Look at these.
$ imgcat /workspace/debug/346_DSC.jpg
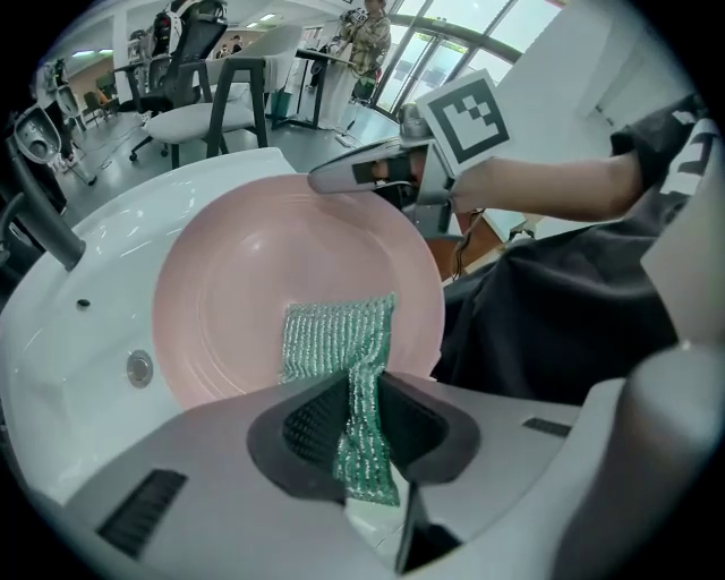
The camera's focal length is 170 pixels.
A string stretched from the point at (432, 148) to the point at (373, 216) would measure 8.8cm.
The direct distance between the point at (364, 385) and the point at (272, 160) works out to 33.0cm.
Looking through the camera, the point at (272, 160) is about 22.1cm away.
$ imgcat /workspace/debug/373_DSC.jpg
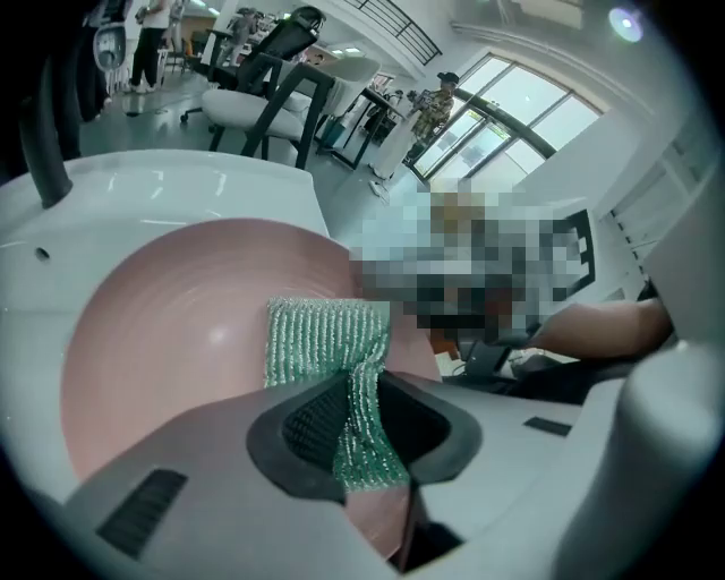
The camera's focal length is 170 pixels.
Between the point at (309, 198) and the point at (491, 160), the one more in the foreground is the point at (309, 198).
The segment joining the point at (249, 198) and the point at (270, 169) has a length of 6.6cm.
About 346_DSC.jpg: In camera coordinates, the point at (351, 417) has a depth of 9.3cm.
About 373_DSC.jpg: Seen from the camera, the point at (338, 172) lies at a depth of 143.8cm.
